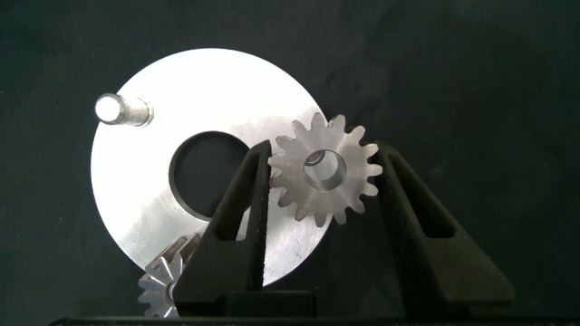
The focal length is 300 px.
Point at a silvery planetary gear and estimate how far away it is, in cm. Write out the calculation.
Pixel: (323, 195)
Edges: (318, 113), (330, 214)
Apparent size = √((330 − 318)² + (214 − 113)²) = 102 px
Real size ≈ 3.6 cm
Distance from the camera = focal length × real size ÷ apparent size = 300 × 3.6 ÷ 102 = 10.6 cm
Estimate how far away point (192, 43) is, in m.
0.16
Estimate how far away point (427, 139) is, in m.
0.16
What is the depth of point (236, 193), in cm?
9.0
